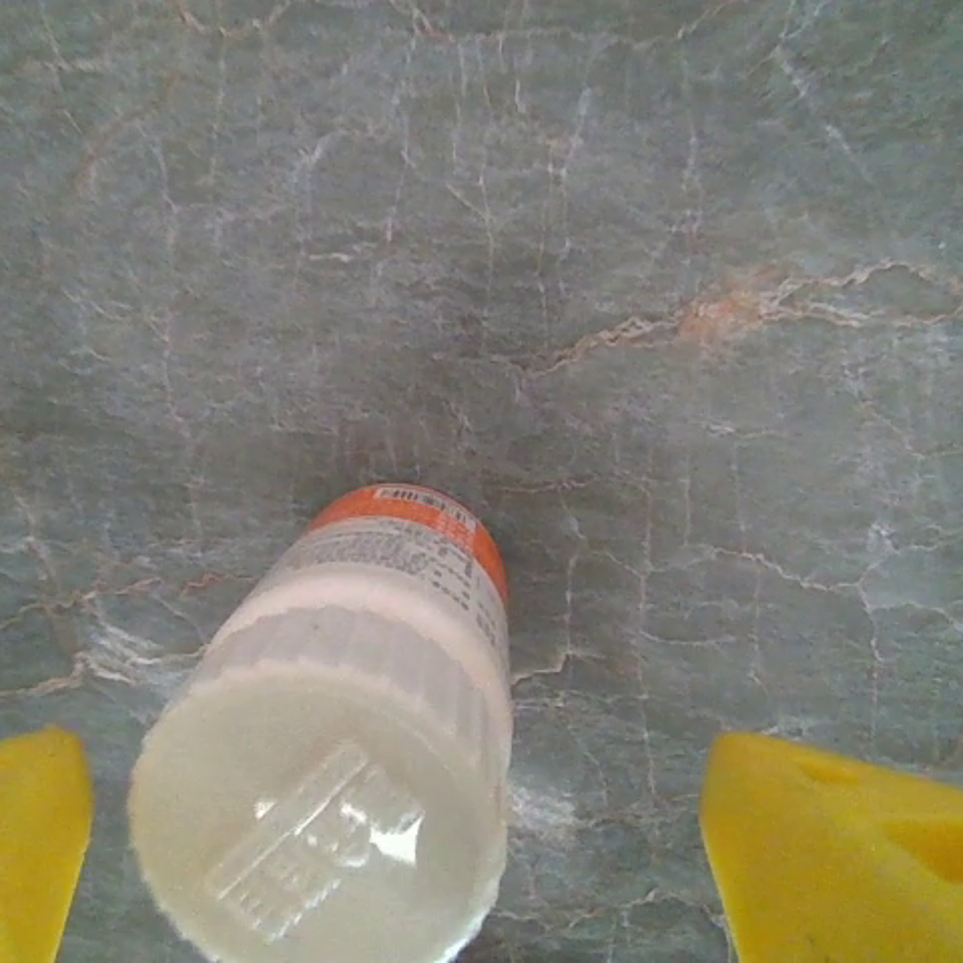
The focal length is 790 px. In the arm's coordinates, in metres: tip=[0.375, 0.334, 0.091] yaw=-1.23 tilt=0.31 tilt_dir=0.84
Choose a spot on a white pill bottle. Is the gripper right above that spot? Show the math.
White pill bottle: pixel (315, 807)
Where the gripper would land: (396, 769)
Offset right in the image ≈ -0.007 m
Offset up in the image ≈ 0.002 m
Image right, in the arm's axes = (cos(yaw), sin(yaw)) = (cos(-1.23), sin(-1.23)) = (0.334, -0.942)
Image up, in the arm's axes = (-sin(yaw), cos(yaw)) = (0.942, 0.334)
Move = offset right * image right + offset up * image up = -0.007 * (0.334, -0.942) + 0.002 * (0.942, 0.334) = (0.000, 0.007) m
Goal = tip + move = (0.375, 0.334) + (0.000, 0.007) = (0.375, 0.341) m
Length of the move = sqrt(0.000^2 + 0.007^2) = 0.007 m
Lined up (within 0.02 m)? 0.007 < 0.02, so yes
